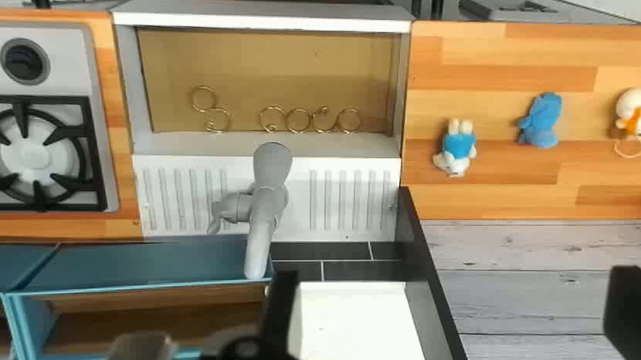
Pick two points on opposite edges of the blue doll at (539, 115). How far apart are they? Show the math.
Actual size ≈ 6.3 cm
Edge pixels: (536, 146), (542, 93)
Size in the image = √((542 - 536)² + (146 - 93)²) = 53 px
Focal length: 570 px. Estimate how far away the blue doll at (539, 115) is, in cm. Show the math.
Depth = focal length × actual size / size in the image = 570 × 6.3 / 53 = 67.8 cm
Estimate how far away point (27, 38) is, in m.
0.600
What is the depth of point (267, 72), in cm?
71.9
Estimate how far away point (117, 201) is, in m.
0.699
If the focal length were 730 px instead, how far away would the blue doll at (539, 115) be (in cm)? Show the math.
Depth = focal length × actual size / size in the image = 730 × 6.3 / 53 = 86.8 cm
